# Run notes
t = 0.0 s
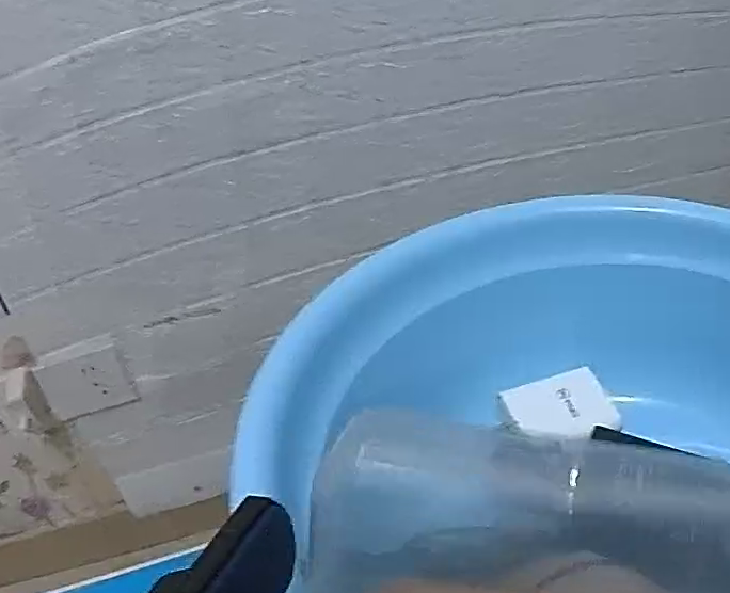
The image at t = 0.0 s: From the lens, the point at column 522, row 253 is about 0.280 m away.
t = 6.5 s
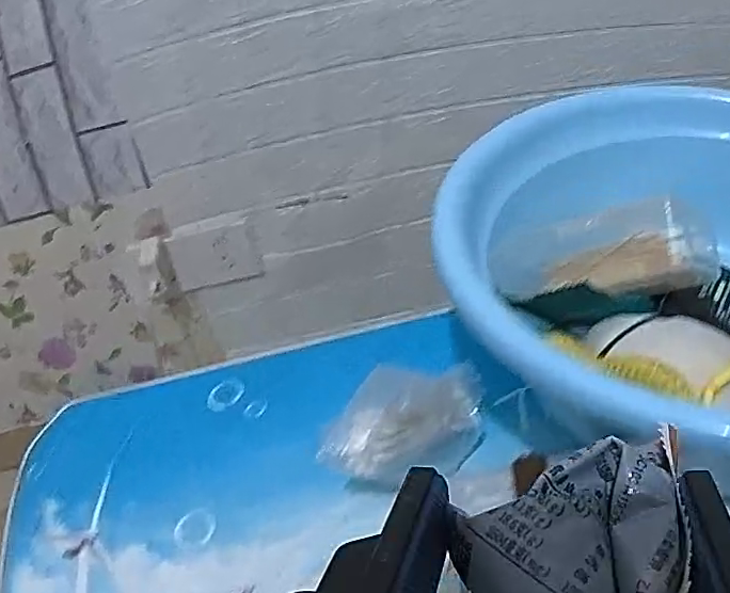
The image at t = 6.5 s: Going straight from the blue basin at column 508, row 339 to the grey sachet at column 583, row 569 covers 0.116 m.
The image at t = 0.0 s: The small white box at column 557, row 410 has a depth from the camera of 0.270 m.
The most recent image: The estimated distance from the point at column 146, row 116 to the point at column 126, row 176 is 0.085 m.
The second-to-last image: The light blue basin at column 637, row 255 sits 0.274 m from the camera.
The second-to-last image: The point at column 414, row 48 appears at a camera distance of 0.621 m.
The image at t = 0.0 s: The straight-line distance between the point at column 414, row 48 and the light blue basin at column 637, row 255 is 0.422 m.
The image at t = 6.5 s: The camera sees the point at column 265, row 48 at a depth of 0.688 m.
